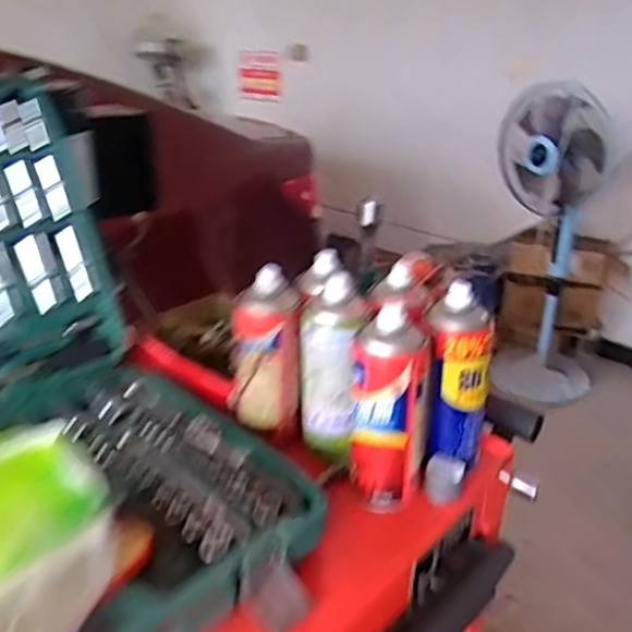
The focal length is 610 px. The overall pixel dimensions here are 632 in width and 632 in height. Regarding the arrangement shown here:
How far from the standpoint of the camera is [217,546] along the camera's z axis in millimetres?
446

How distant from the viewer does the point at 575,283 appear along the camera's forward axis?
106.71 inches

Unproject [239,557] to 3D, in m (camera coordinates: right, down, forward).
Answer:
(-0.056, 0.175, 0.439)

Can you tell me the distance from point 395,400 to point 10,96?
0.50 m

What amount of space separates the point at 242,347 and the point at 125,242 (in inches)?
17.51

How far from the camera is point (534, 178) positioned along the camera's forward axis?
2.44 meters

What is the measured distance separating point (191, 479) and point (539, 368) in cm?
241.2

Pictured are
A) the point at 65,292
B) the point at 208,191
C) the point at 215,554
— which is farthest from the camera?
the point at 208,191

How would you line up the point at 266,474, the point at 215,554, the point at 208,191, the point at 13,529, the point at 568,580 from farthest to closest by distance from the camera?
1. the point at 208,191
2. the point at 568,580
3. the point at 266,474
4. the point at 215,554
5. the point at 13,529

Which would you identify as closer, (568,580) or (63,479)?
(63,479)

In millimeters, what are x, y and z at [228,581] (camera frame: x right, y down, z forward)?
(-62, 187, 428)

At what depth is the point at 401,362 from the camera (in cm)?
48.6

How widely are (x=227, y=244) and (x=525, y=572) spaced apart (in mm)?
1534

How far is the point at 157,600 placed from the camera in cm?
40.2

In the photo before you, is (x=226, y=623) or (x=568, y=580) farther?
(x=568, y=580)

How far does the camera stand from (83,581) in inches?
14.59

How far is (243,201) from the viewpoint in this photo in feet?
7.44

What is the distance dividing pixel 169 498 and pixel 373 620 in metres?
0.19

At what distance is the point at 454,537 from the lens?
1.792 feet

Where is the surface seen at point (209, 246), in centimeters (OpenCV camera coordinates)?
(-41.8, -27.2, 238.9)

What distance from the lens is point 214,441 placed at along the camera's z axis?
572 millimetres

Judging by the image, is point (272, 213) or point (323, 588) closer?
point (323, 588)

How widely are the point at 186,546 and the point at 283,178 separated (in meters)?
1.85
